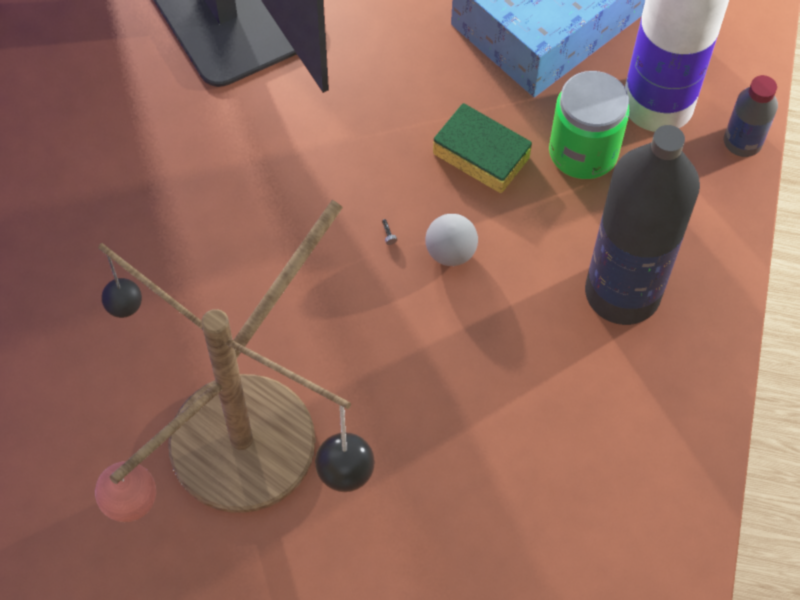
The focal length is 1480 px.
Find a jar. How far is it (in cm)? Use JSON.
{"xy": [589, 125], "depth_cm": 166.7}
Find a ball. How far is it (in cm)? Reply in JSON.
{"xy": [125, 494], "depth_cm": 136.8}
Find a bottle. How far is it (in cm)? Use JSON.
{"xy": [752, 117], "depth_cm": 171.3}
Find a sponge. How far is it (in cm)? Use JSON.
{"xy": [482, 147], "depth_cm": 174.6}
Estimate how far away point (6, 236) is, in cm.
172.2
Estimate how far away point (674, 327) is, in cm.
167.4
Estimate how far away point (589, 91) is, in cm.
168.6
